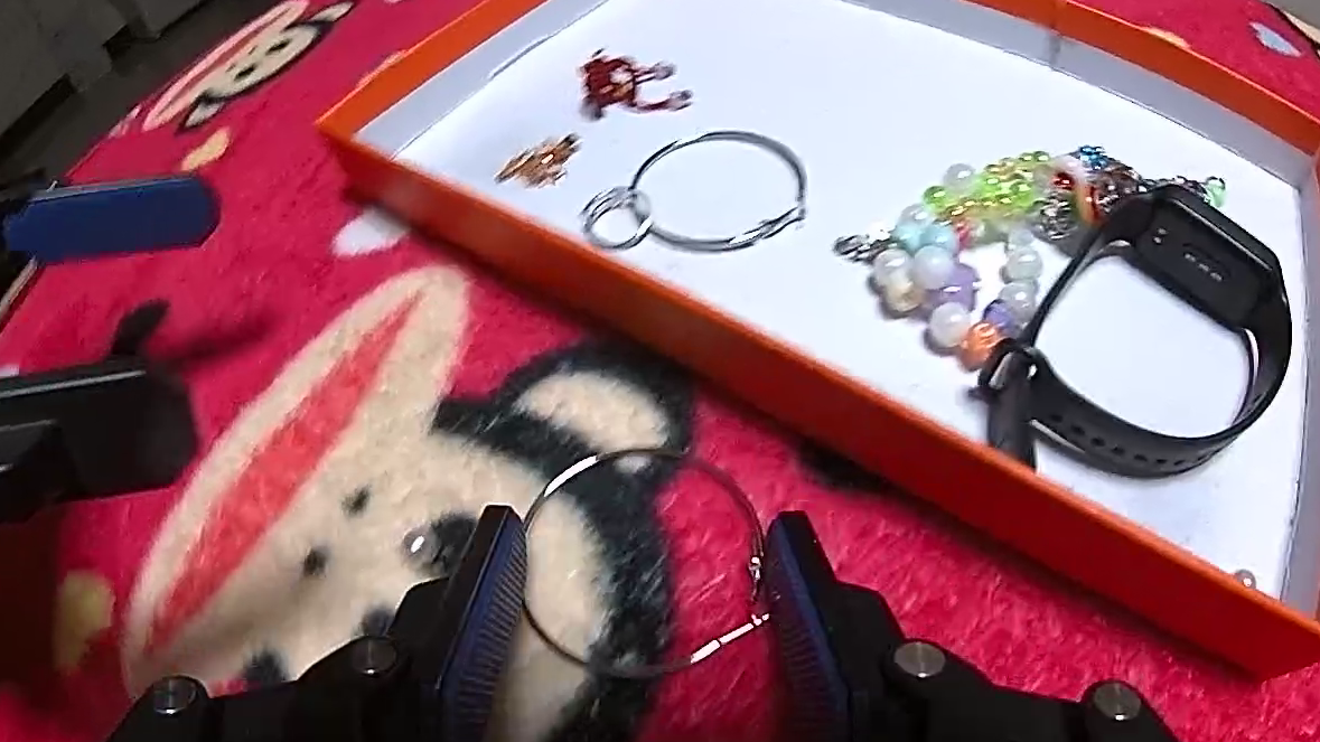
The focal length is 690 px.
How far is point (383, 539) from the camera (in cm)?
13.9
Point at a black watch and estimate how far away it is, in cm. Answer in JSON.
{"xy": [1206, 260], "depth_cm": 13.0}
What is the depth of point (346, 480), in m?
0.150
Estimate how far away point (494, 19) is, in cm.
23.5
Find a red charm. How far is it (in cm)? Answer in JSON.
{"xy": [609, 77], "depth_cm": 21.4}
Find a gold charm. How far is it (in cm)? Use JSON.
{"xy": [540, 163], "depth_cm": 20.7}
